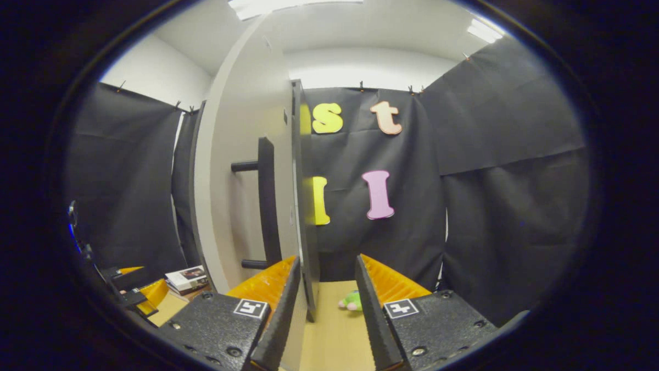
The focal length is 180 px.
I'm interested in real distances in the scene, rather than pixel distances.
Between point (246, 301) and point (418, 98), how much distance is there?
115.8cm

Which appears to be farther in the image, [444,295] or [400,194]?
[400,194]

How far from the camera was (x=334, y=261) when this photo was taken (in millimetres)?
897

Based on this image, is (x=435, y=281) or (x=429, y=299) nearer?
(x=429, y=299)

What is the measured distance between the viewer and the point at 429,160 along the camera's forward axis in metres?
0.802

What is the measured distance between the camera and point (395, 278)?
92 mm

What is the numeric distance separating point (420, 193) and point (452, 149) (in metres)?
0.313

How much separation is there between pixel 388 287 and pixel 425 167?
865 millimetres

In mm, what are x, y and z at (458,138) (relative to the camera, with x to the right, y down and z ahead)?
(680, -286, 715)

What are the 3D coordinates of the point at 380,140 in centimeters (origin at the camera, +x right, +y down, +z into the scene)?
(27.3, -27.2, 88.2)

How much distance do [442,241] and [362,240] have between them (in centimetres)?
45.1

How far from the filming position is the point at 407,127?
31.69 inches

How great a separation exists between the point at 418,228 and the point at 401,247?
0.451 ft

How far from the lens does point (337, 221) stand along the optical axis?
3.000 ft

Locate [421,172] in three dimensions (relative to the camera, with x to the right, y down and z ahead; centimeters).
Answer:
(46.3, -7.7, 80.0)

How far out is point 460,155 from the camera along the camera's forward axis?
2.318ft

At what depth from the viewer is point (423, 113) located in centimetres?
82.1

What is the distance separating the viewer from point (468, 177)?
0.690 metres

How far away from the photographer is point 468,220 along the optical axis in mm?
673

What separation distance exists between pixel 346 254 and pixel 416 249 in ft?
1.244

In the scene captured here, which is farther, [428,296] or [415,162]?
[415,162]
